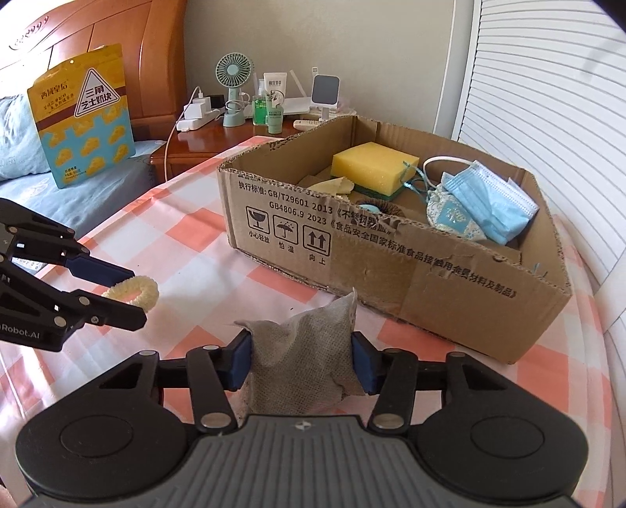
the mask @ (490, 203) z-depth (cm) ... 24.4
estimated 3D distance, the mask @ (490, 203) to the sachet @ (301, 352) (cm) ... 23.2
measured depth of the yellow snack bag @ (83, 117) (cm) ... 46.0
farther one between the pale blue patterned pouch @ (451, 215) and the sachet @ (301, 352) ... pale blue patterned pouch
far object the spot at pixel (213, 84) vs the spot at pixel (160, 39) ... spot at pixel (213, 84)
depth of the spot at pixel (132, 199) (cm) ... 56.2
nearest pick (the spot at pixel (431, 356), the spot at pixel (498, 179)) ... spot at pixel (431, 356)
